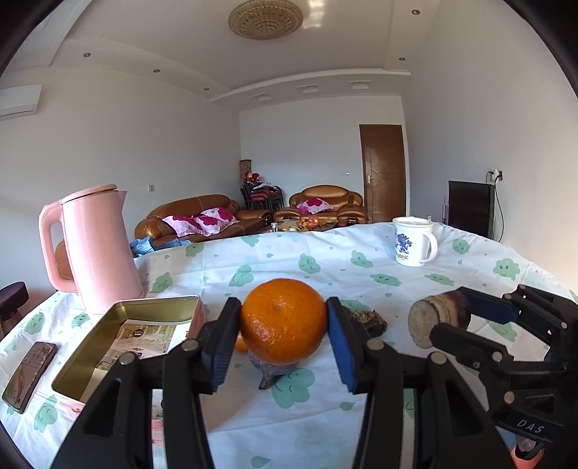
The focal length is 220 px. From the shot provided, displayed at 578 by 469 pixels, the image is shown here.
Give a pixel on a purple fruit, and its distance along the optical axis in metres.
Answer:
[273, 370], 0.180 metres

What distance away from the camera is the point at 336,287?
1.205 feet

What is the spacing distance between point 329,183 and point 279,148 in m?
1.266

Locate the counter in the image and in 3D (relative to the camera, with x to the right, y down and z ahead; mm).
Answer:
[325, 415], at (36, 142, 144)

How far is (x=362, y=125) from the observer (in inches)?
146.08

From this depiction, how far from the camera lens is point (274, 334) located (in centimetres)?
9.4

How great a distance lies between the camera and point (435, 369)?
0.180 feet

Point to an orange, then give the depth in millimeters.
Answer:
(284,321), 96 millimeters

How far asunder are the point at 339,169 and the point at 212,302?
425.1cm

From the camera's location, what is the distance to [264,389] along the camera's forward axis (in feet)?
0.586

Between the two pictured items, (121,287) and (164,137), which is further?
(164,137)

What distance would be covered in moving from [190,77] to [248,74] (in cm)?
96.7

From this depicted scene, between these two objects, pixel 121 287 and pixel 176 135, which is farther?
pixel 176 135

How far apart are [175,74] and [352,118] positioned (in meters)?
3.325

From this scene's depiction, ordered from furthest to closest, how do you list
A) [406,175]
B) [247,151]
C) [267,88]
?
[247,151] → [406,175] → [267,88]

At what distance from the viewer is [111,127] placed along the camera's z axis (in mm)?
1739

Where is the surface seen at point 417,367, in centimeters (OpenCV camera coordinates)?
(5.0, 4.5, 6.2)

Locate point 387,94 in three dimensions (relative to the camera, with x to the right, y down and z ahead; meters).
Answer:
(2.117, -3.085, 3.319)

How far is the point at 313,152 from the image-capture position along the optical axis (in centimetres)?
413.3

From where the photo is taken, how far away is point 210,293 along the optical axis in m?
0.379

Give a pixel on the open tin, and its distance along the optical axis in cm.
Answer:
[119,346], 22.0 cm
